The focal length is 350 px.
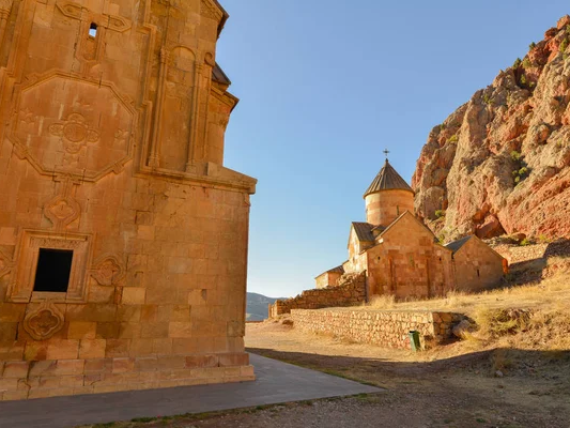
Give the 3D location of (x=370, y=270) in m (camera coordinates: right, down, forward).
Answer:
(5.29, 3.47, 21.35)

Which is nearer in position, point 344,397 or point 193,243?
point 344,397

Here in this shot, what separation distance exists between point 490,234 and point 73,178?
145 ft

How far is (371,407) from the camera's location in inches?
201

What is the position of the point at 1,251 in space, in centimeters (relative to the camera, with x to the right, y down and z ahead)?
(-476, 64, 590)

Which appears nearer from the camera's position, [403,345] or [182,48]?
[182,48]

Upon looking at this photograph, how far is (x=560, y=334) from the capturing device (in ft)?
25.6

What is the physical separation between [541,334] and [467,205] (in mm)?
41207

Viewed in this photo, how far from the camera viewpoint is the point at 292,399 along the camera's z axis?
530 cm

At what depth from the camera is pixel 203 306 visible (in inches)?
271

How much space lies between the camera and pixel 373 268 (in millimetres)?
21408

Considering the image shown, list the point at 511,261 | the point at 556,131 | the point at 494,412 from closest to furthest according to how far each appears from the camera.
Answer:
the point at 494,412
the point at 511,261
the point at 556,131

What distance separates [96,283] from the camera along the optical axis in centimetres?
635

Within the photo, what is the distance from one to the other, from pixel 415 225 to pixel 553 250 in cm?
1070

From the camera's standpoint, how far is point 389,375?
809 cm

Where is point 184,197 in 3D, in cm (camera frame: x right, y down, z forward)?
(-209, -34, 725)

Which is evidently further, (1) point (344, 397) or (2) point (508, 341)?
(2) point (508, 341)

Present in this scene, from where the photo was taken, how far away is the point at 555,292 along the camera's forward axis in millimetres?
12633

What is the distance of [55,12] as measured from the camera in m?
7.17

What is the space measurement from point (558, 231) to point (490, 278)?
47.3 feet

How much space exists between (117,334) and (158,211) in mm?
2375

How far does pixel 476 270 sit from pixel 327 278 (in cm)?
1222

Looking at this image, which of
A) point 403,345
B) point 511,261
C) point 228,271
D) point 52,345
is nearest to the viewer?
point 52,345
